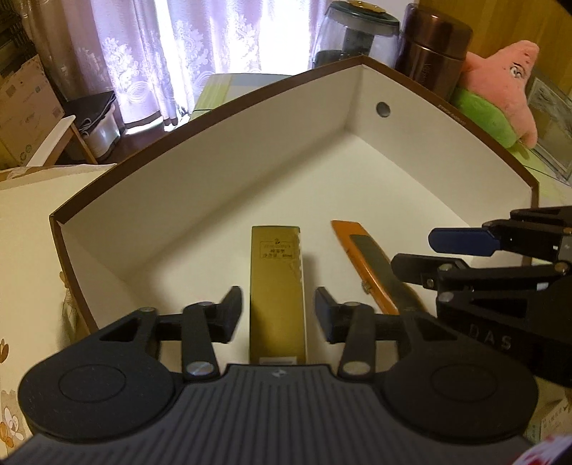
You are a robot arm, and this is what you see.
Out of the white-lined box at [215, 172] and the gold carton at [278, 286], closest to the camera is the gold carton.
By my estimate, point [325, 151] is 32.0 centimetres from the camera.
In this image, the depth of the orange utility knife at [368, 263] is roughly 22.6 centimetres.
The 3D distance between point [280, 71] and the gold carton at [278, 286] comes to 134.8 centimetres.
